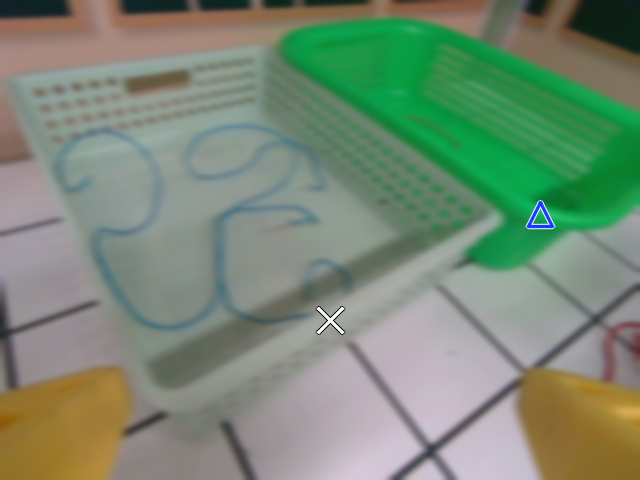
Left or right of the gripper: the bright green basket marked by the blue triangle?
right
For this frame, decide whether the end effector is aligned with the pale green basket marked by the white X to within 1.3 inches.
no
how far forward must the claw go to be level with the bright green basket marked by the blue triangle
6.9 inches
